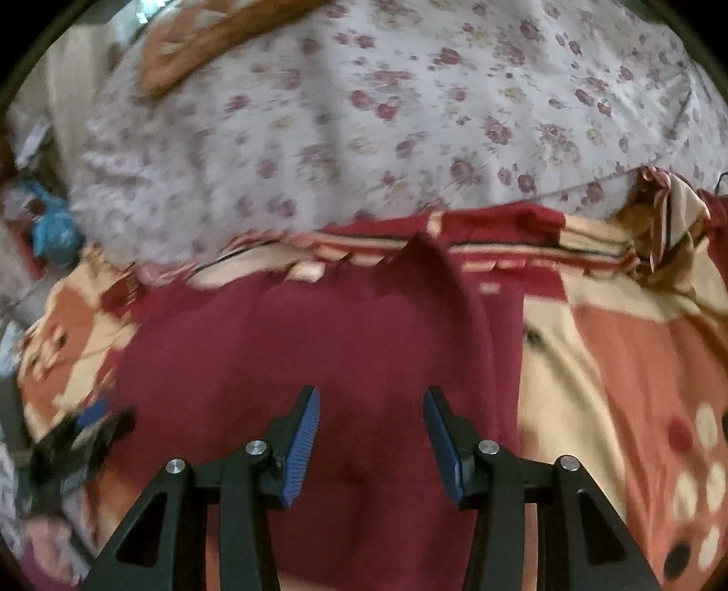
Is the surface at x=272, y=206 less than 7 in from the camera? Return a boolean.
False
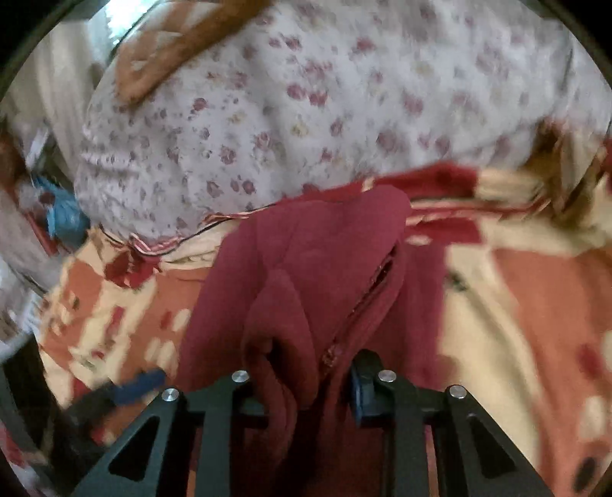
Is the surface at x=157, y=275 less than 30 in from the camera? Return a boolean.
True
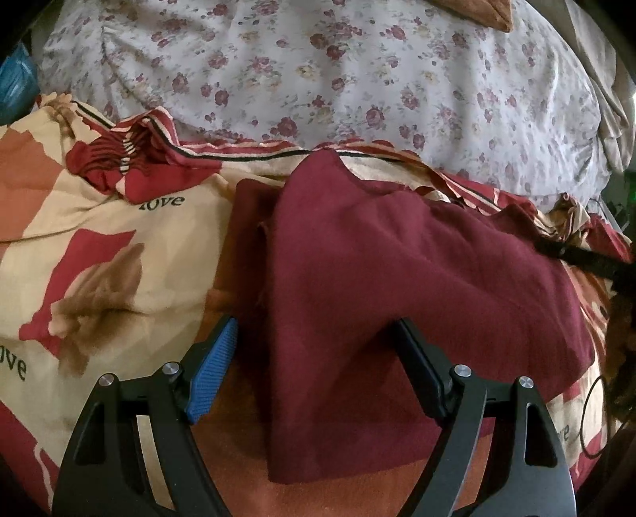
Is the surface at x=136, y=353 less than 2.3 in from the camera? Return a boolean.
False
